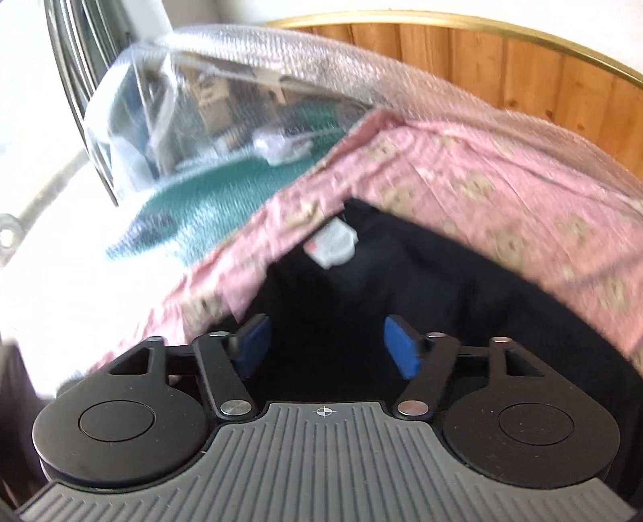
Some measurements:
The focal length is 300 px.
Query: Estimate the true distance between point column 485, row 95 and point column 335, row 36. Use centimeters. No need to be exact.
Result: 29 centimeters
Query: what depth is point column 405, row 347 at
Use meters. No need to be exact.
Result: Estimated at 0.10 meters.
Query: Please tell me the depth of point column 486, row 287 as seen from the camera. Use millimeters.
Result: 273 millimeters from the camera.
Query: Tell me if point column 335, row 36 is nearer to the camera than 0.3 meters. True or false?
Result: false
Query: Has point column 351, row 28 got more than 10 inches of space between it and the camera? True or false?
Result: true
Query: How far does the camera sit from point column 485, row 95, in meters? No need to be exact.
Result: About 0.39 meters.
